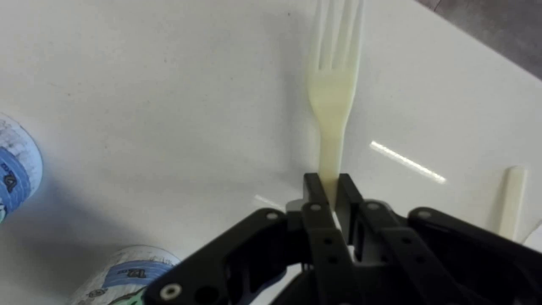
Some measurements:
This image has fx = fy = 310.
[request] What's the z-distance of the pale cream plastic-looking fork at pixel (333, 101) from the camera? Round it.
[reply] ~15 cm
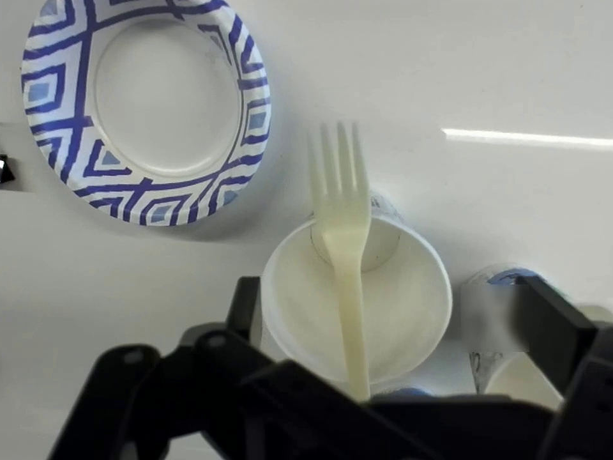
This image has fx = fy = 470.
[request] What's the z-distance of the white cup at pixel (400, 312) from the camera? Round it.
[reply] ~26 cm
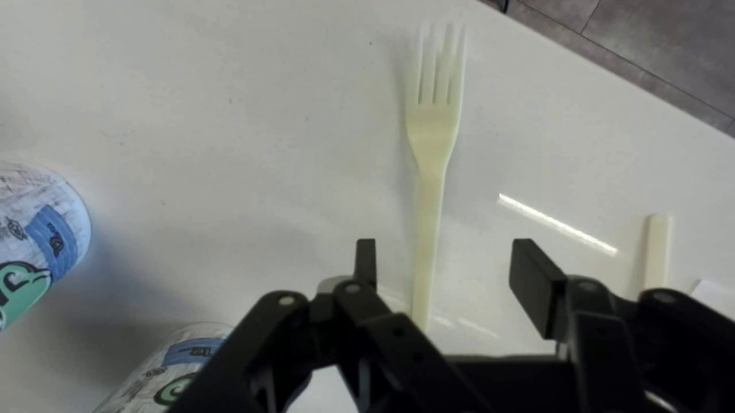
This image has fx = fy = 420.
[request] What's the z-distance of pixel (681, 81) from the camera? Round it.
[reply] ~92 cm
